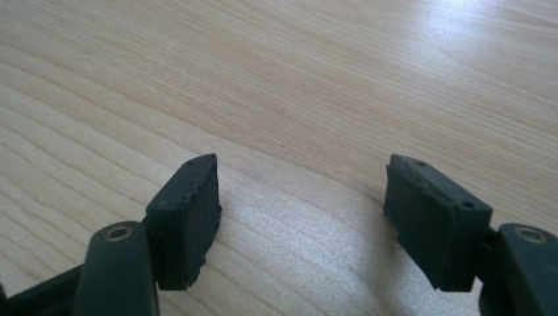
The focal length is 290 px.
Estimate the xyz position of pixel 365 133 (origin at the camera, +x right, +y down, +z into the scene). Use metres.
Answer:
(0.038, -0.011, 0.126)

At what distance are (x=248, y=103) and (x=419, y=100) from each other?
0.081m

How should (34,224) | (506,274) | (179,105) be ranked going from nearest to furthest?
(506,274) < (34,224) < (179,105)

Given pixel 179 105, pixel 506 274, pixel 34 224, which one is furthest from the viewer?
pixel 179 105

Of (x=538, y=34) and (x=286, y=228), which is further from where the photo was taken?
(x=538, y=34)

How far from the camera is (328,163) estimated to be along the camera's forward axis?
11.8 centimetres

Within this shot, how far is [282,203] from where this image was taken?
109 mm

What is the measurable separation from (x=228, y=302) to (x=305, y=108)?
85mm

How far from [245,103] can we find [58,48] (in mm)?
112

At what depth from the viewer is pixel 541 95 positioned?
136 mm

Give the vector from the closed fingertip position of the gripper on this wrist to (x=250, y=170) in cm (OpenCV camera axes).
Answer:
(-2.0, -0.1, 0.4)

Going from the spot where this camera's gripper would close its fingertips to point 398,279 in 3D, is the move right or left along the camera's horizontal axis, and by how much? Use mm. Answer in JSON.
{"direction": "right", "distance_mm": 31}

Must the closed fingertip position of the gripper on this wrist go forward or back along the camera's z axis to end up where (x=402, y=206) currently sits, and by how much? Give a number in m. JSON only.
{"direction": "back", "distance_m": 0.030}

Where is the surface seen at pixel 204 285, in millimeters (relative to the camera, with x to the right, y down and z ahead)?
(-25, 42, 95)

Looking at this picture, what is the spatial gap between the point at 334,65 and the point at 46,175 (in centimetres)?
13.9

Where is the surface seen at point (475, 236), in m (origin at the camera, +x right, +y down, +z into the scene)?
(0.044, 0.017, 0.063)

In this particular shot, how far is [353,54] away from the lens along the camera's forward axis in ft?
0.496

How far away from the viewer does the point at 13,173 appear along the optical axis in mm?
116

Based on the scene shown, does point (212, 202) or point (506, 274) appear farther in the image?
point (212, 202)

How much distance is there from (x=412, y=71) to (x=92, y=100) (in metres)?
0.158

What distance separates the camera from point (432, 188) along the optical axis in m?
0.071

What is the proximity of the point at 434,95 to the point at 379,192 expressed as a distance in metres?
0.062

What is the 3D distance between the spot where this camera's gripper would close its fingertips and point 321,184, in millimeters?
9

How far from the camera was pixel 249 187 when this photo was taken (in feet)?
0.370

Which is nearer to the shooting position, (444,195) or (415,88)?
(444,195)

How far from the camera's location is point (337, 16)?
16.8 centimetres

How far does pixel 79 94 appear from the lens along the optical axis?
0.138 m
